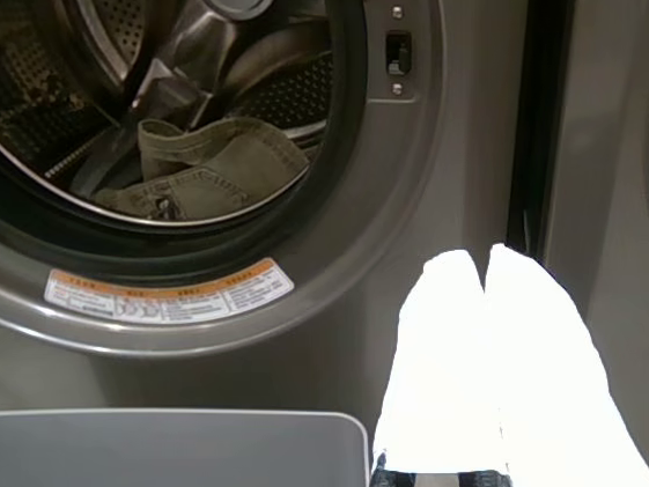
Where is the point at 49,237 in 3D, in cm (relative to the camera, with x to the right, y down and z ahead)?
(-26.9, -0.4, 78.6)

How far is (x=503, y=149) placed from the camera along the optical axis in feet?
2.10

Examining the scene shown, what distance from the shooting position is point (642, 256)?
0.62 meters

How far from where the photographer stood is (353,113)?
2.156 ft

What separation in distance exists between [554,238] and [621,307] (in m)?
0.09

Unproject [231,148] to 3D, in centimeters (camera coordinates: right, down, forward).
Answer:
(-9.6, -10.1, 84.0)

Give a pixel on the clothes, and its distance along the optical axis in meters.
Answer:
(209,175), 0.844 meters

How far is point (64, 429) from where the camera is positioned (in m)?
0.70

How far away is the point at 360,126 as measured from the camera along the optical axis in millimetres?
663

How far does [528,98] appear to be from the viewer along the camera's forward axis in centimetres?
62.2

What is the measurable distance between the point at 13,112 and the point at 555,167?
0.59m

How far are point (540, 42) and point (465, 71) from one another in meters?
0.07

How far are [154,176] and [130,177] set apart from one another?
57 millimetres

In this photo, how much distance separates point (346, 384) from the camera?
77.5 cm

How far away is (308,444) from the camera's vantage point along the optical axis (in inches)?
27.23
